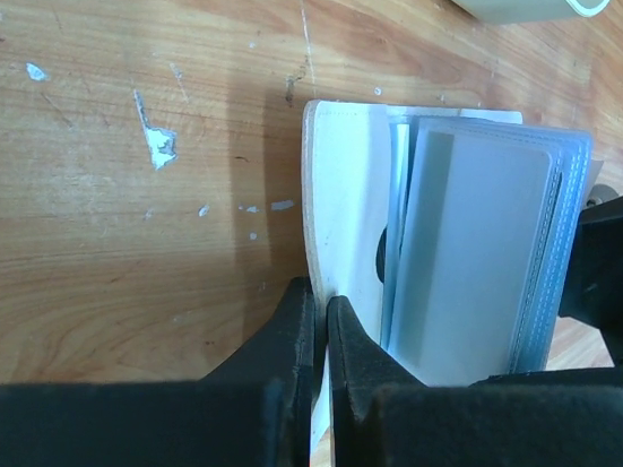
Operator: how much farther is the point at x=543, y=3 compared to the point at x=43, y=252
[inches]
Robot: 2.2 in
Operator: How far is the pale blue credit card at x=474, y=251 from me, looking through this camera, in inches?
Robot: 5.9 in
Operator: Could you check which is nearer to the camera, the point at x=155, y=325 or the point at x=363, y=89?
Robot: The point at x=155, y=325
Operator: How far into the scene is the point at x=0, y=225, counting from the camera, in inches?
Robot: 3.8 in
